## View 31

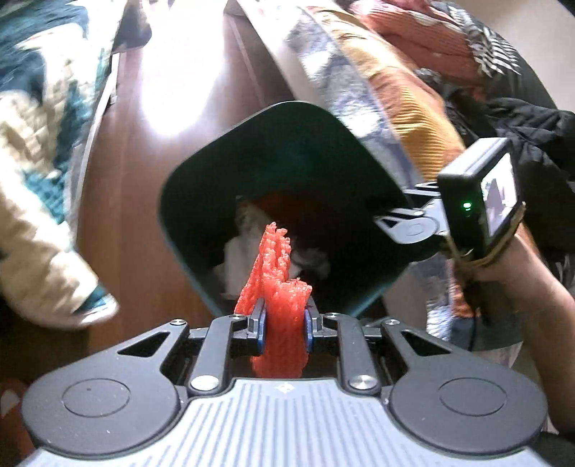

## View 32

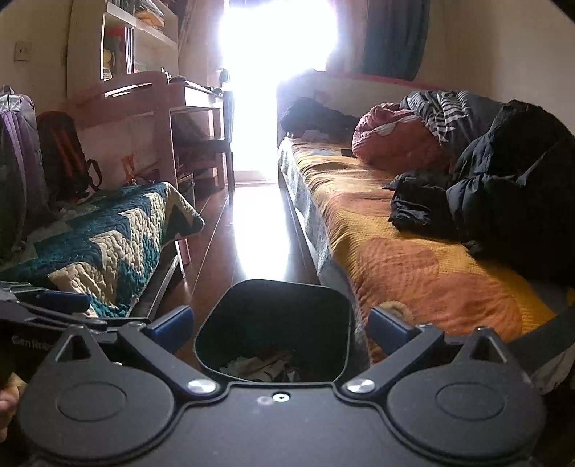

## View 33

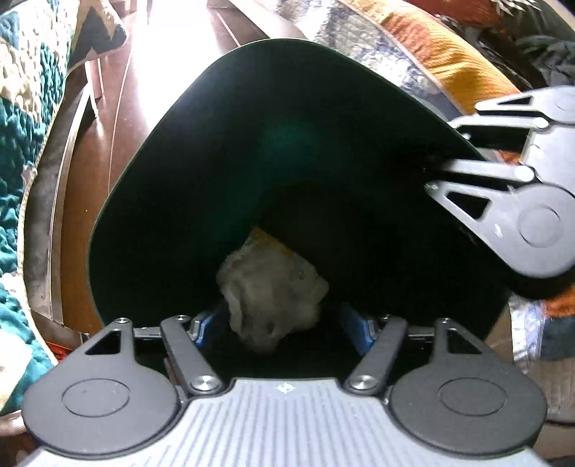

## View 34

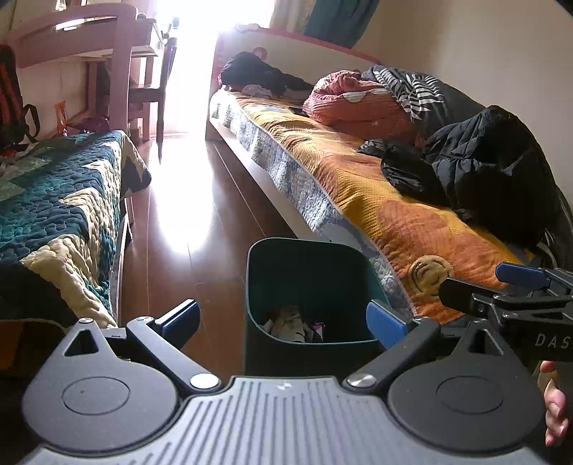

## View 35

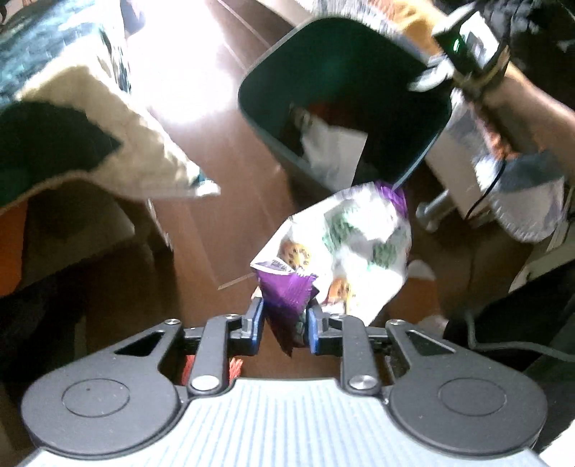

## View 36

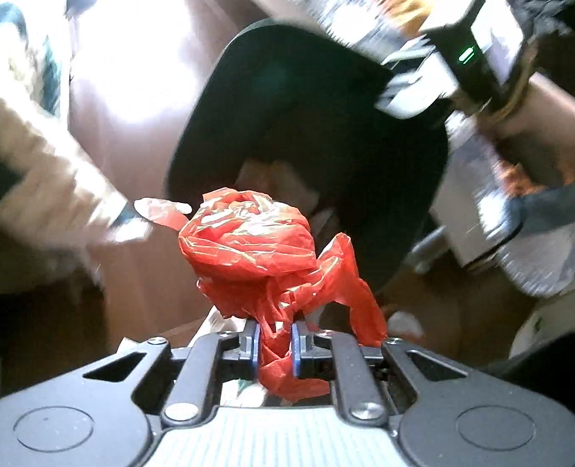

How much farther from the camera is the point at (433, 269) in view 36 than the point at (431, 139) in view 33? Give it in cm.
48.1
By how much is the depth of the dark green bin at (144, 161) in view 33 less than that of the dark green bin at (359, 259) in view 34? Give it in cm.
34.7
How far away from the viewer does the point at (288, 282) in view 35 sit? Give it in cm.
12.3
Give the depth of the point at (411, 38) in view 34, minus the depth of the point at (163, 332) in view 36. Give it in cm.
115.9
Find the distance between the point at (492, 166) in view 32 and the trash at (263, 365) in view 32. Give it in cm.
53.0
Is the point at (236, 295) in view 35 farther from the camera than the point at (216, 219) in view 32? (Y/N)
N.
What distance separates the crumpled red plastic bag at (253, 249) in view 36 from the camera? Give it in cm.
12.8
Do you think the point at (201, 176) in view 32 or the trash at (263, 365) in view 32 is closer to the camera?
trash at (263, 365) in view 32
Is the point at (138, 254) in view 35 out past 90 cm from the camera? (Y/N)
N.
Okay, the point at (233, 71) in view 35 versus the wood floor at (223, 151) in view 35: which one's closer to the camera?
wood floor at (223, 151) in view 35
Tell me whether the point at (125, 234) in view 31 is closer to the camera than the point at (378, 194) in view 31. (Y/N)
N.
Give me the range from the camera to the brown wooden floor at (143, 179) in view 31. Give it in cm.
51.0
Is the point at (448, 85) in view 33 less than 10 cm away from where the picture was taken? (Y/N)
N.
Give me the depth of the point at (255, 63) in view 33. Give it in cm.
13.2
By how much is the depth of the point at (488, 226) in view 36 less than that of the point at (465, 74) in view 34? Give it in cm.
93.9
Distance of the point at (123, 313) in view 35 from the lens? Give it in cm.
39.8
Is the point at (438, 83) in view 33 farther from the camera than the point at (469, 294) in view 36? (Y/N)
N.
